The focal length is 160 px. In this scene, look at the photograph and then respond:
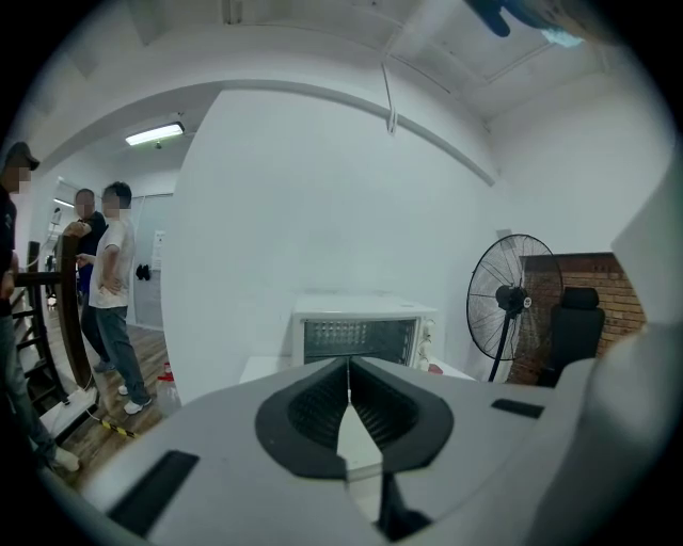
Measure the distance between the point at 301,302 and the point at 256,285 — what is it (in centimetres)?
24.1

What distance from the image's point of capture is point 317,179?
632 mm

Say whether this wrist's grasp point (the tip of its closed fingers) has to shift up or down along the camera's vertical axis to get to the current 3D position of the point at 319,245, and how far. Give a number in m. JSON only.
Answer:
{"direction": "up", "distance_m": 0.172}

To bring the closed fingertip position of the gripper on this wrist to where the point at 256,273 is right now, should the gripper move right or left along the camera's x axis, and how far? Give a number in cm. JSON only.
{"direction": "left", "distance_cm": 34.4}

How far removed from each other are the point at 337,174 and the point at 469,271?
103.6cm

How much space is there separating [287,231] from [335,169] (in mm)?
366

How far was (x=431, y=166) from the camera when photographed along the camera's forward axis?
834 millimetres

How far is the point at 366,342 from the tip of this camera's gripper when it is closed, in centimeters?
61.8

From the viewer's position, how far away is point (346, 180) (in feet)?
2.200

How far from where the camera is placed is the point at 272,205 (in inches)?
22.97

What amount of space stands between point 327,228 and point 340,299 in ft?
0.976

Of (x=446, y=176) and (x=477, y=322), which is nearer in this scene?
(x=477, y=322)

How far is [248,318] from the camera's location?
0.570 metres

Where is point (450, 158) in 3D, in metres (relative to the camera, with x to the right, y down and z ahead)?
(0.786, -0.859, 0.901)

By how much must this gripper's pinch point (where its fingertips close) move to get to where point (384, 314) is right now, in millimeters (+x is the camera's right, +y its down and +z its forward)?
(98, 50, 297)

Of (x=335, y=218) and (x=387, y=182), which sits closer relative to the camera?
(x=335, y=218)

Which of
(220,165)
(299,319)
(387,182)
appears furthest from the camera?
(387,182)

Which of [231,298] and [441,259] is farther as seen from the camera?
[441,259]

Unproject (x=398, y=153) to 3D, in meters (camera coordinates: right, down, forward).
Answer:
(0.308, -0.689, 0.756)

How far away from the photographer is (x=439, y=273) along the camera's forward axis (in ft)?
2.810

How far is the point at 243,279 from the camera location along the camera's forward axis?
22.14 inches

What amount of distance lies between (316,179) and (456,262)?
93.9 cm

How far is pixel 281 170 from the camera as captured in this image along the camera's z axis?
22.99 inches

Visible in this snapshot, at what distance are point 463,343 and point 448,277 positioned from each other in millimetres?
553

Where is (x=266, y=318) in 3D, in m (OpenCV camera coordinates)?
(-0.308, 0.174, 0.592)

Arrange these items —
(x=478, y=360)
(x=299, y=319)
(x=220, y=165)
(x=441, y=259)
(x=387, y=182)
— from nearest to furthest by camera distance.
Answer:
(x=299, y=319) < (x=220, y=165) < (x=387, y=182) < (x=441, y=259) < (x=478, y=360)

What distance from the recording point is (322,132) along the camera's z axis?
62.7cm
